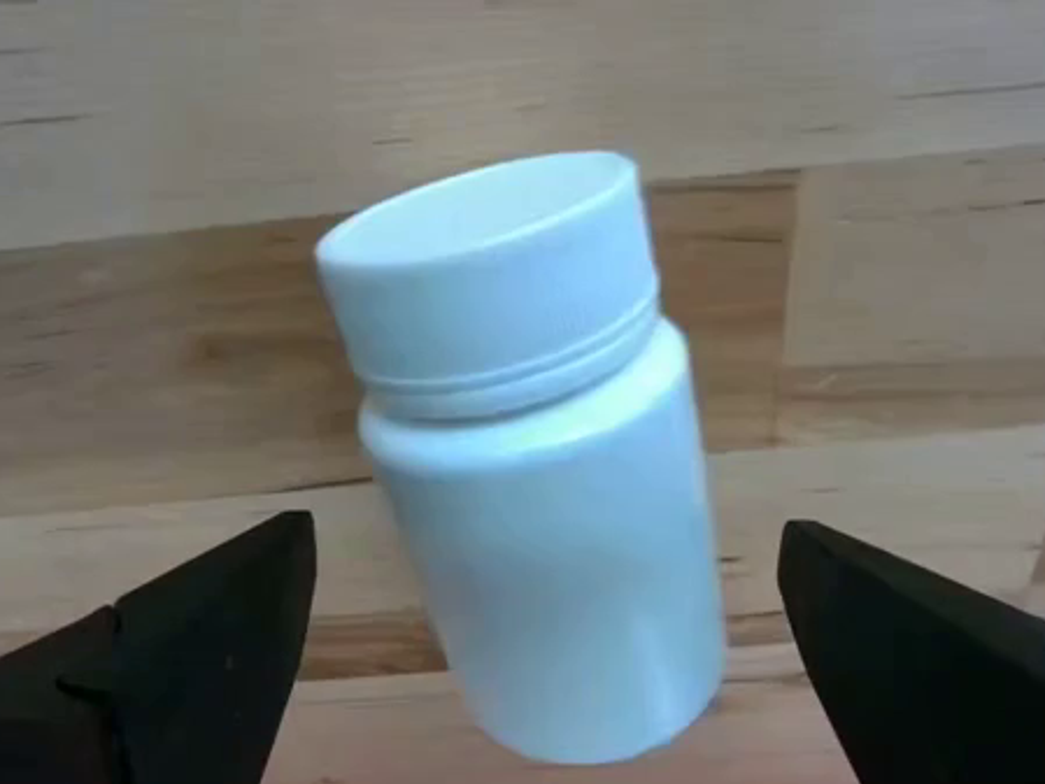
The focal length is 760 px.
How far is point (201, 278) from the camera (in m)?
0.11
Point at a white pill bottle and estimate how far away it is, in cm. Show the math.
Location: (531, 487)
Endpoints: (392, 509), (699, 423)
Span in the image = sqrt((699 - 392)^2 + (509 - 423)^2) = 319 px
Real span ≈ 3.6 cm
Distance from the camera = focal length * real span / span in the image = 760 * 3.6 / 319 = 8.6 cm
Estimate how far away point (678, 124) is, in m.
0.10
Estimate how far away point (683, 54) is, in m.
0.09
